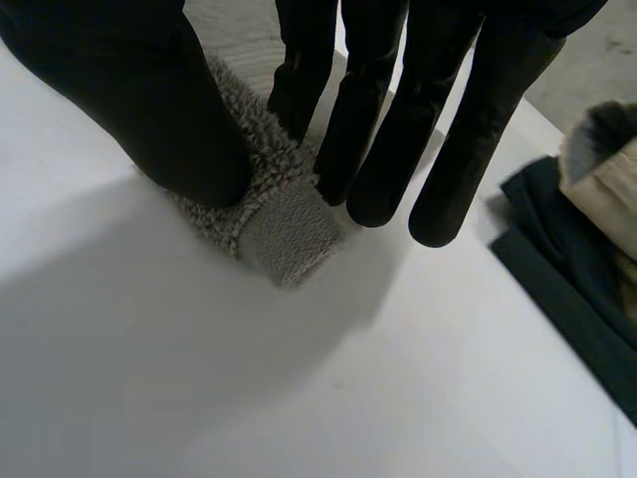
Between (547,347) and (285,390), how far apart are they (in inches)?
5.96

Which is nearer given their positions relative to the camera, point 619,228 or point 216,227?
point 216,227

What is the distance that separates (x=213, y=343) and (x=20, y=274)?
0.052 m

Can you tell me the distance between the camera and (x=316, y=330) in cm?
13.4

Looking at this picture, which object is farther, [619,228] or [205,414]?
[619,228]

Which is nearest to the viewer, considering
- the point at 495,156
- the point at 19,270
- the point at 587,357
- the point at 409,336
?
the point at 19,270

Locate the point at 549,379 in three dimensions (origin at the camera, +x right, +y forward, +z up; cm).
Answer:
(11.1, 18.4, -6.8)

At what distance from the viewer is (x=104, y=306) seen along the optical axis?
103 mm

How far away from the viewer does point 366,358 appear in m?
0.138

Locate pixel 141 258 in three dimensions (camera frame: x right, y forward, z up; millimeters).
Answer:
(-52, 117, -7)

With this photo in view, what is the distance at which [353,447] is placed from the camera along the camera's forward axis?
0.117m

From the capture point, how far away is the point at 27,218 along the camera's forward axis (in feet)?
0.348

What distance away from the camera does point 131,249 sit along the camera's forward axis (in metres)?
0.117

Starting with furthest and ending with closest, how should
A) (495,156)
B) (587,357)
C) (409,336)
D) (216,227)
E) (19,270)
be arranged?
(495,156)
(587,357)
(409,336)
(216,227)
(19,270)

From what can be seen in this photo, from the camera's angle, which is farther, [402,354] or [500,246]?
[500,246]

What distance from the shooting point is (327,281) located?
5.89 inches

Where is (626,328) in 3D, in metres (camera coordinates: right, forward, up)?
(0.149, 0.185, -0.044)

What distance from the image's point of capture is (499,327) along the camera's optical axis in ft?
0.614

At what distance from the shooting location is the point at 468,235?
0.733 feet

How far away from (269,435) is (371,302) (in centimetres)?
6.6

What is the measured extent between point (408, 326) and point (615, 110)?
0.247 m

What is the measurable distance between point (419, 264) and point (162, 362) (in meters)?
0.122

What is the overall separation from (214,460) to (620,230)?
0.196 meters
